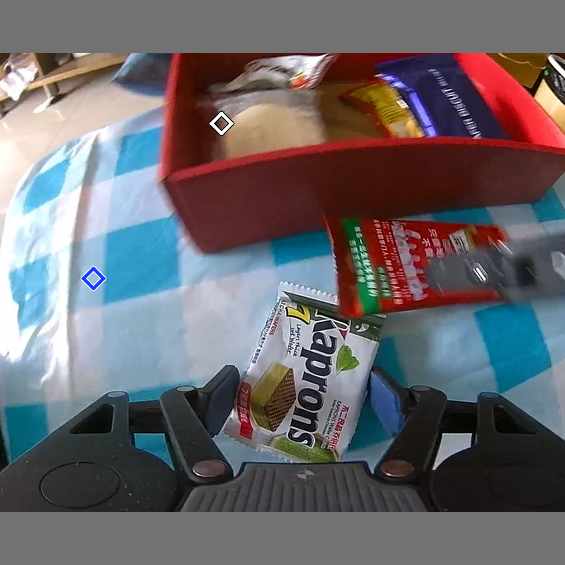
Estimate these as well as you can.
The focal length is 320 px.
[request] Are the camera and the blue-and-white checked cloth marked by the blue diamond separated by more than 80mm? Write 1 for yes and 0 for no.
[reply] 1
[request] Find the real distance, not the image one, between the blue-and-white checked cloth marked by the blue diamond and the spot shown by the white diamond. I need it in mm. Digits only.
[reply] 130
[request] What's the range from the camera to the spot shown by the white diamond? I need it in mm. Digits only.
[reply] 167
